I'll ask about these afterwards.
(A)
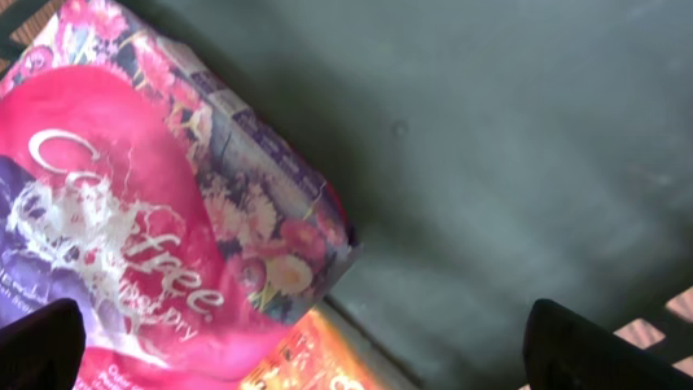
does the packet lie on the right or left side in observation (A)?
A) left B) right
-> A)
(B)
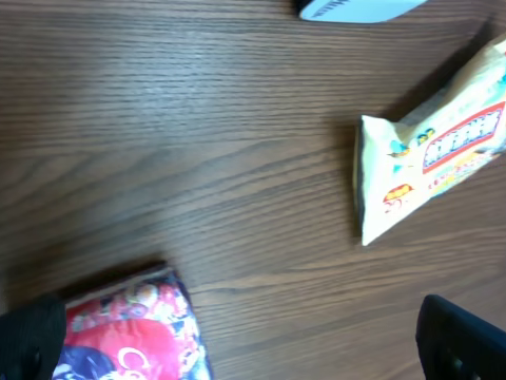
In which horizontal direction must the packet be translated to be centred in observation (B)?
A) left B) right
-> A)
